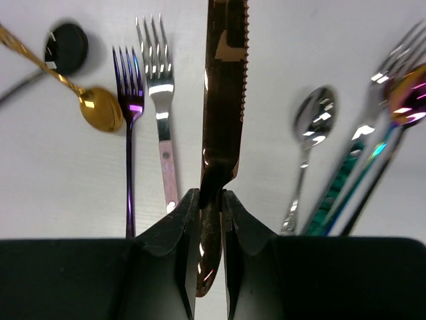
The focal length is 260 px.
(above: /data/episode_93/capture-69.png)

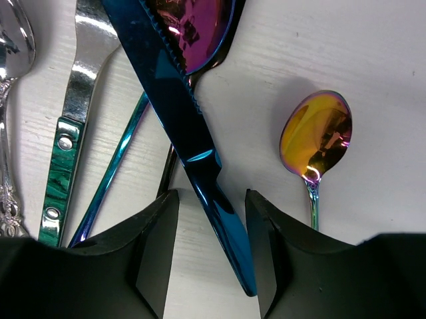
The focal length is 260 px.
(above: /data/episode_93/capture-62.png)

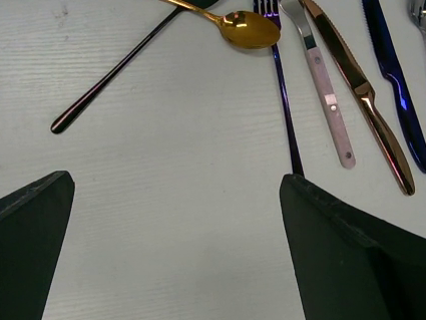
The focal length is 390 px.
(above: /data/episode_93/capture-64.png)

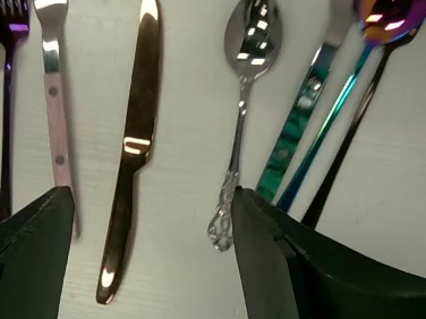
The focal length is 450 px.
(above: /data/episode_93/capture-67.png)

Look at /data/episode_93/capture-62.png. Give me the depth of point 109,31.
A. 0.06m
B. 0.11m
B. 0.11m
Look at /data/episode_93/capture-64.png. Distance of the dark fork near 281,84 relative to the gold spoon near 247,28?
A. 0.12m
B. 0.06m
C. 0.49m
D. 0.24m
B. 0.06m
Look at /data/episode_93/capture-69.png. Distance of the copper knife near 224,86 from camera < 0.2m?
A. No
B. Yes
B. Yes
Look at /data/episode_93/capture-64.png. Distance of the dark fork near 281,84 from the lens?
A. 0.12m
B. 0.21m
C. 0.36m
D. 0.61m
C. 0.36m
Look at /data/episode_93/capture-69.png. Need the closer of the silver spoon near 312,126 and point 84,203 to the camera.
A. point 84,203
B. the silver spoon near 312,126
B. the silver spoon near 312,126
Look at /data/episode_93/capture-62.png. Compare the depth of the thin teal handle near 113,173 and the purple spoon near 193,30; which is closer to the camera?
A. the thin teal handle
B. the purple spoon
B. the purple spoon
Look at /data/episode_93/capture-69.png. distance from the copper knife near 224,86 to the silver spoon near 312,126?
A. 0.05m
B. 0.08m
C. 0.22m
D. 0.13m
D. 0.13m
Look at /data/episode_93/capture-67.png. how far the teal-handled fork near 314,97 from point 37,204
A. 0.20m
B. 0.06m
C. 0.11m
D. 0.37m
A. 0.20m
